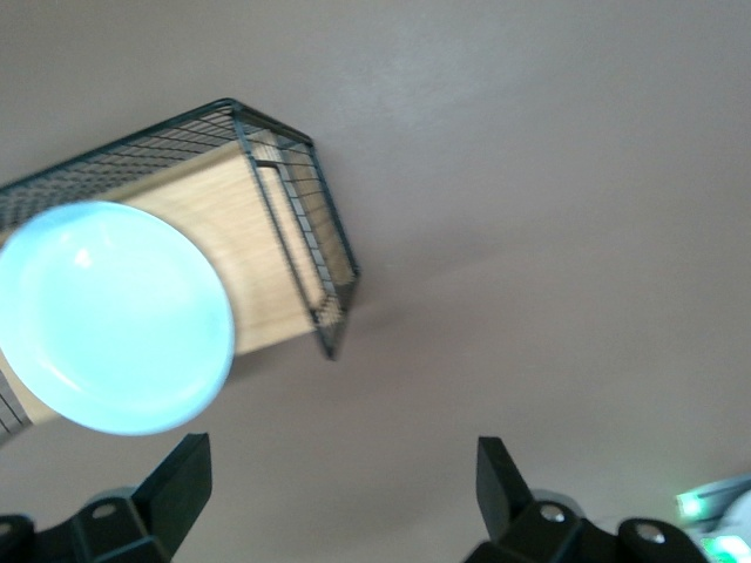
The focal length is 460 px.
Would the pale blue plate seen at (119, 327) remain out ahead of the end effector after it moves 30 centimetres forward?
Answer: no
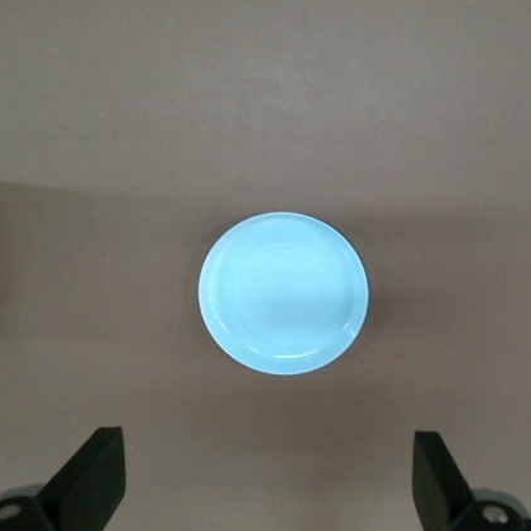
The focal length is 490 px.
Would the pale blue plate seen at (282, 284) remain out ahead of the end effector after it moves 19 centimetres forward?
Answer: yes
